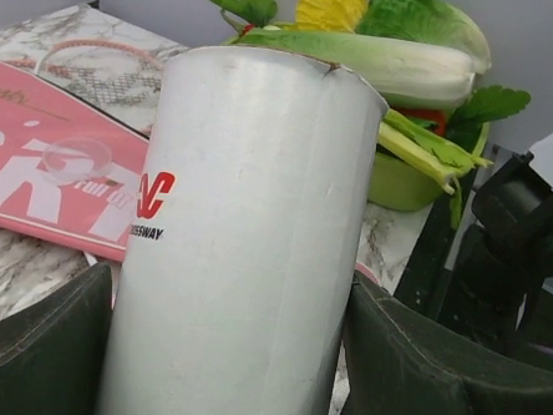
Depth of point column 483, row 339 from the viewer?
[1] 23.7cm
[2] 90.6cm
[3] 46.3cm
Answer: [3]
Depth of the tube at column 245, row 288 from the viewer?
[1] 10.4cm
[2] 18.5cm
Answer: [1]
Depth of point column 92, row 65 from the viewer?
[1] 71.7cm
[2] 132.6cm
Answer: [1]
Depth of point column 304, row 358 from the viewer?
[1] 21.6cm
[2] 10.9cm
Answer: [2]
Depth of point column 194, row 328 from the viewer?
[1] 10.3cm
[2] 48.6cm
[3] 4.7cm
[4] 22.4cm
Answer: [1]
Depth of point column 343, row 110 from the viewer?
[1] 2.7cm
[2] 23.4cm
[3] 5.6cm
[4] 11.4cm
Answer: [4]
